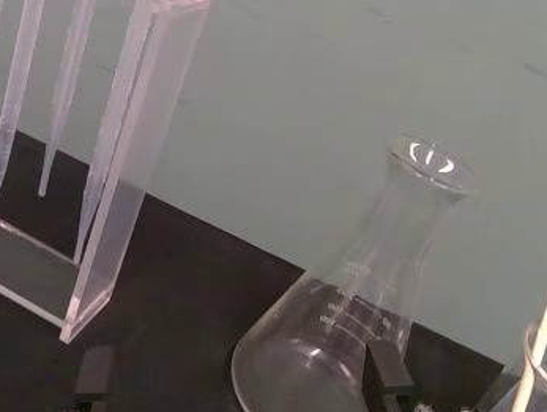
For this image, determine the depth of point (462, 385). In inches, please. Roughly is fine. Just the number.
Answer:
16
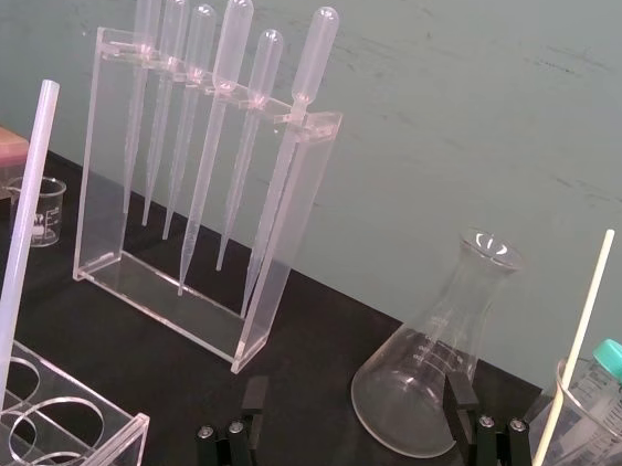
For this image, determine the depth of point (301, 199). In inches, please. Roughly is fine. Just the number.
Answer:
11
